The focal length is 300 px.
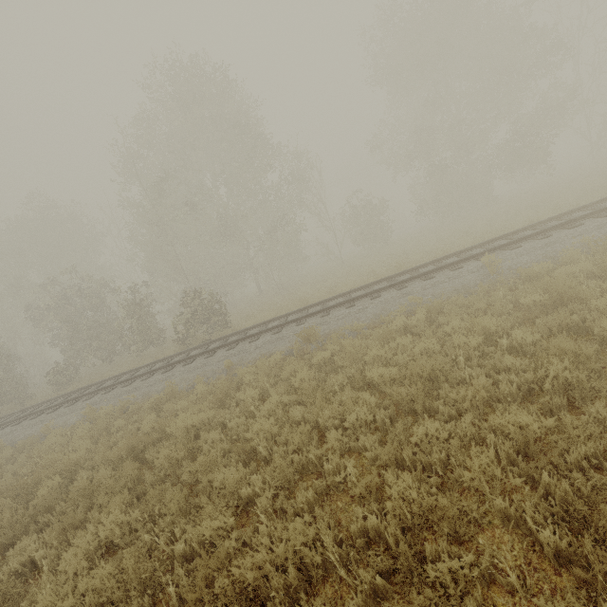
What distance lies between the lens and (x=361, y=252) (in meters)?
31.8

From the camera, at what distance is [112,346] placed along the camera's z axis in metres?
20.6

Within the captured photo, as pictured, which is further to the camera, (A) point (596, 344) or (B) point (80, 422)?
(B) point (80, 422)

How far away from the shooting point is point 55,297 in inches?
780

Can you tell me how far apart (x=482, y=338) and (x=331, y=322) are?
5.31 meters

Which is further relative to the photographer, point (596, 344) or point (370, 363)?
point (370, 363)

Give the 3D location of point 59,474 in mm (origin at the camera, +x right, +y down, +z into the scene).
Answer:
(-6073, 4257, 7547)

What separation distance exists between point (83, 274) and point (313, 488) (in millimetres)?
22864

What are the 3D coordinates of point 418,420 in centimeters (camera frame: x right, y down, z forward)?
(197, 201, 520)

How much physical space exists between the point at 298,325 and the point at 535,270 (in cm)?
753

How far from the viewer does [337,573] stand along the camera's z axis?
330cm

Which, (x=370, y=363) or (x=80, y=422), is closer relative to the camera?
(x=370, y=363)

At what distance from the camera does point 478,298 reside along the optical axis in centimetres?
824

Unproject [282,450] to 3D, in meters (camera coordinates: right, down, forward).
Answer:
(-0.38, 2.61, 5.37)

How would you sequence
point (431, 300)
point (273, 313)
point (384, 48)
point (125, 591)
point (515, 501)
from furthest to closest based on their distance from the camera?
point (384, 48), point (273, 313), point (431, 300), point (125, 591), point (515, 501)

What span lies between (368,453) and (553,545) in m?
2.29

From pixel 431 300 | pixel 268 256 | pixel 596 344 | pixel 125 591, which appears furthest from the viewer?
pixel 268 256

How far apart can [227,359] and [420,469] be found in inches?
309

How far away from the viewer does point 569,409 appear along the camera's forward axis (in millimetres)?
4289

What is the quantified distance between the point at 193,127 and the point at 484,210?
2376 centimetres

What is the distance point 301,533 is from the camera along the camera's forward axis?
11.3 feet

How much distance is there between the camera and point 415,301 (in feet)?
31.8

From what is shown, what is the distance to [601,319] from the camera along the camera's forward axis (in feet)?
17.1
